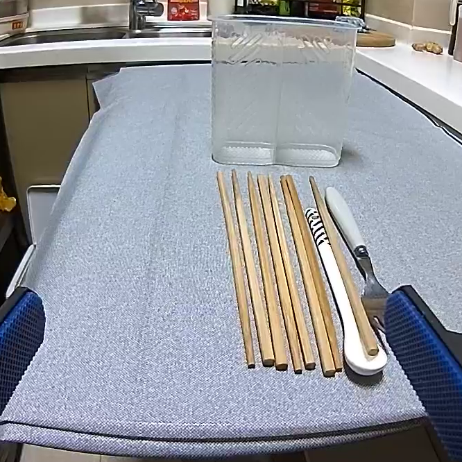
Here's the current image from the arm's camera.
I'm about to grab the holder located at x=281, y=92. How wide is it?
I'd put it at 148 millimeters.
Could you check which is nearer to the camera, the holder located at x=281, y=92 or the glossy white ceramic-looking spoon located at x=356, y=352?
The glossy white ceramic-looking spoon is closer to the camera.
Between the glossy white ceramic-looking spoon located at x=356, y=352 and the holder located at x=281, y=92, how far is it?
It's about 283 millimeters.
